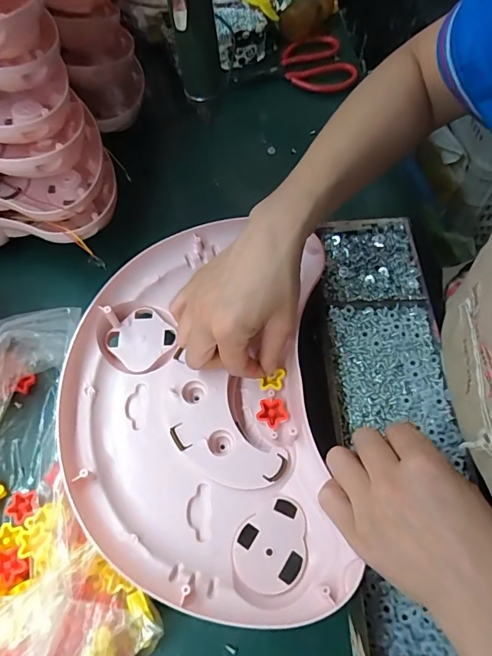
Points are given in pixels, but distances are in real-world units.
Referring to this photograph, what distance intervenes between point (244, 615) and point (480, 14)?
43.2cm

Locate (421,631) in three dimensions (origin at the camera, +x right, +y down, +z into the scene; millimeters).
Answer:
(128, 220, 321)

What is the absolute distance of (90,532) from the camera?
0.316m

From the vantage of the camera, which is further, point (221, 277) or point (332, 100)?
point (332, 100)

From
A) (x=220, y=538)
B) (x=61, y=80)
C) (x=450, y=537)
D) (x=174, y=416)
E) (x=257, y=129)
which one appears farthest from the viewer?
(x=257, y=129)

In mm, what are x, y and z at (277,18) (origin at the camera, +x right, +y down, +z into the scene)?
(47, -466, 665)

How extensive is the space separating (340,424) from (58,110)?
369 mm

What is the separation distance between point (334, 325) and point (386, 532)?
0.193 meters

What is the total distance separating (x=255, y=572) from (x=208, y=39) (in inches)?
18.06

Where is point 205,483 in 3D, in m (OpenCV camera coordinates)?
(-0.032, 0.124, 0.353)

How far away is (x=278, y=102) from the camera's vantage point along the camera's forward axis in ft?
2.065

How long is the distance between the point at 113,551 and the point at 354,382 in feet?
0.763

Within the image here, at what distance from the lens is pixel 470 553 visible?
245 mm

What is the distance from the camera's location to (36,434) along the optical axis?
414mm

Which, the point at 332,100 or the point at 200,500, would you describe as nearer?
the point at 200,500

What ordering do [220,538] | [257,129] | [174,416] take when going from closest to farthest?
[220,538], [174,416], [257,129]

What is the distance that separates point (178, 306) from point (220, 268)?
5.7cm

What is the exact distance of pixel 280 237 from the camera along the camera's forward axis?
32.6 cm

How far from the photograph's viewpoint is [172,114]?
0.627 metres

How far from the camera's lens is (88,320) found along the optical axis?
39.8 centimetres

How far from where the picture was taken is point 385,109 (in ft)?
1.196

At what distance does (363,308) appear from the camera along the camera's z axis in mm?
420
